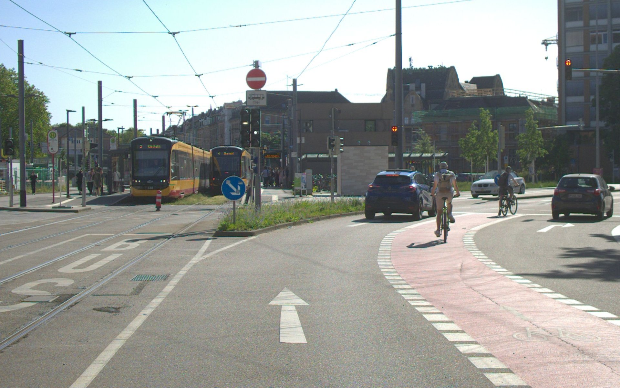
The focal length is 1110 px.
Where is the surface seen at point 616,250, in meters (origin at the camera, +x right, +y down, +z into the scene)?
(6.56, 1.28, 23.48)

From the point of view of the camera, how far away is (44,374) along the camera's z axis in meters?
8.44

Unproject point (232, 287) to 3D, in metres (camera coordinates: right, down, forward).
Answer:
(-1.03, 1.30, 14.94)

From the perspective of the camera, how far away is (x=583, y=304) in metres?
13.4

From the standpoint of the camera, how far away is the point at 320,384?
8.12 meters

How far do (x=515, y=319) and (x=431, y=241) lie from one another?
13.8 meters

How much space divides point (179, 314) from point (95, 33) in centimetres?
2177

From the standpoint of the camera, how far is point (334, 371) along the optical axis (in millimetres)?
8671

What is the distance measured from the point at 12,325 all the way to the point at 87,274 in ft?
18.7

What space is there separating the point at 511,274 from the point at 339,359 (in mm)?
9006

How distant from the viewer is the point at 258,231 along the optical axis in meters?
26.4

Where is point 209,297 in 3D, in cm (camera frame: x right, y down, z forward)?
(-121, 132, 1363)

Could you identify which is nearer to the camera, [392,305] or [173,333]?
[173,333]

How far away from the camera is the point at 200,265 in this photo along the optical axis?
18299 mm

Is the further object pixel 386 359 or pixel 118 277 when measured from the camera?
pixel 118 277

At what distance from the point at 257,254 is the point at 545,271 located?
565 cm

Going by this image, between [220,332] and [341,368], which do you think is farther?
[220,332]

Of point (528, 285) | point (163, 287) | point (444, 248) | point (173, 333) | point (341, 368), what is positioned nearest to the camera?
point (341, 368)

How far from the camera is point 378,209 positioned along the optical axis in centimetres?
3530

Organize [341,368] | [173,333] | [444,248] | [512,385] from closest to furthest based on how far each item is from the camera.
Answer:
[512,385], [341,368], [173,333], [444,248]

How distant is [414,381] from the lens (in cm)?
828

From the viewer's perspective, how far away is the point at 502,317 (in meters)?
11.9

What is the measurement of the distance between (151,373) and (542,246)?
56.5ft
